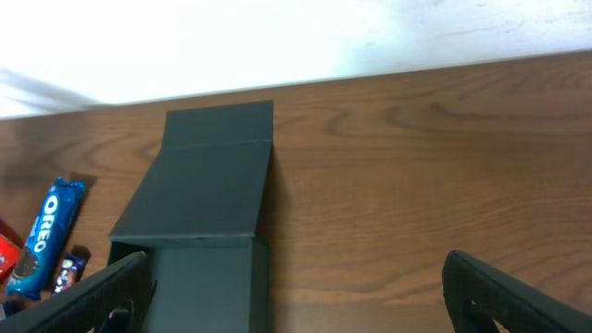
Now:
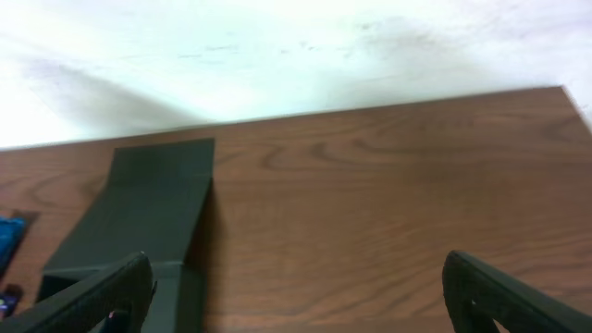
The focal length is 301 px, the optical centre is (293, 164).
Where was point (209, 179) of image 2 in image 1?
[270, 146]
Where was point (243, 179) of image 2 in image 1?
[307, 146]
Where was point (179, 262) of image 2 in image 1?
[250, 234]
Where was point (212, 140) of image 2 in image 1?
[270, 102]
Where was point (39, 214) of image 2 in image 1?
[96, 178]
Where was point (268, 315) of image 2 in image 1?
[340, 292]
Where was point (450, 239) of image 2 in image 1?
[550, 219]
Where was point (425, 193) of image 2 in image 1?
[519, 166]
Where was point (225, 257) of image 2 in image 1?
[290, 229]
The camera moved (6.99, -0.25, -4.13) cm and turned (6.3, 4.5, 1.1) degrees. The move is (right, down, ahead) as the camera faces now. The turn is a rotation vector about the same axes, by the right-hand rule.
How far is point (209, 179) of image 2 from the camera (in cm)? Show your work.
In image 1: (270, 146)
Lens distortion: small
With the camera's turn undone = (270, 146) rotated by (-6.3, -4.5, -1.1) degrees = (246, 180)
Parallax in x = 246 − 209 = 37 px
Pixels from centre = 246 − 293 = -47 px
Depth = (focal length × move right − pixels from centre × move ahead) / parallax = (301 × 6.99 − (-47) × (-4.13)) / 37 = (2103.99 − 194.11) / 37 = 1909.88 / 37 = 51.6 cm
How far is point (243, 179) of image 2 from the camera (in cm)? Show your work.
In image 1: (307, 146)
Lens distortion: small
With the camera's turn undone = (307, 146) rotated by (-6.3, -4.5, -1.1) degrees = (283, 179)
Parallax in x = 283 − 243 = 40 px
Pixels from centre = 283 − 293 = -10 px
Depth = (focal length × move right − pixels from centre × move ahead) / parallax = (301 × 6.99 − (-10) × (-4.13)) / 40 = (2103.99 − 41.3) / 40 = 2062.69 / 40 = 51.6 cm
